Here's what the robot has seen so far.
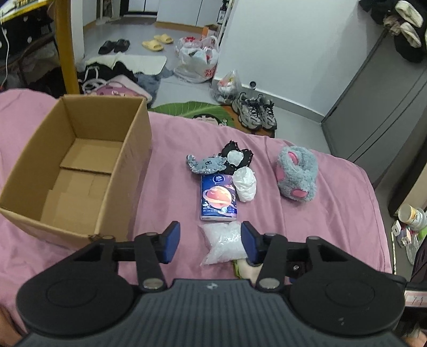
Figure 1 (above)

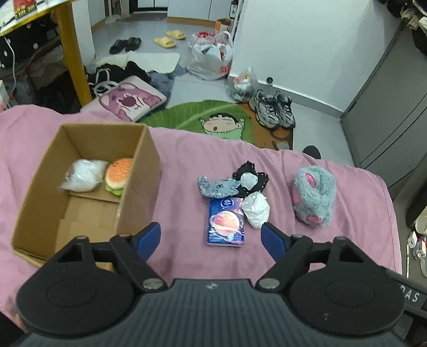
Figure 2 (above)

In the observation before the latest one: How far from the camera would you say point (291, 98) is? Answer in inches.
49.3
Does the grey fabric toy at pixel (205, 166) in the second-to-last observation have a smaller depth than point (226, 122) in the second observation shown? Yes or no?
Yes.
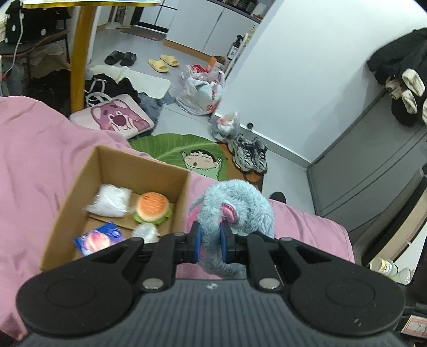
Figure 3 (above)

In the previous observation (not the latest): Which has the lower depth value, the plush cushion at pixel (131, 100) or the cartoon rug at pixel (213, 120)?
plush cushion
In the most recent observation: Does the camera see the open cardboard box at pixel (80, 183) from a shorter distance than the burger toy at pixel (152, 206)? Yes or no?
Yes.
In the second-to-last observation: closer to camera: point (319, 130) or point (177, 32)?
point (319, 130)
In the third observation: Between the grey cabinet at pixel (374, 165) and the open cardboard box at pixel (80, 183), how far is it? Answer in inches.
53.6
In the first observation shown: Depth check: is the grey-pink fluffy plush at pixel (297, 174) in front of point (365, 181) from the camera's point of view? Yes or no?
Yes.
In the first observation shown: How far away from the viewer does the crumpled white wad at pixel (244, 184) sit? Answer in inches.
11.3
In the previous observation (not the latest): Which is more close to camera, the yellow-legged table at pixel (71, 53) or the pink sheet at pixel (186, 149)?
pink sheet
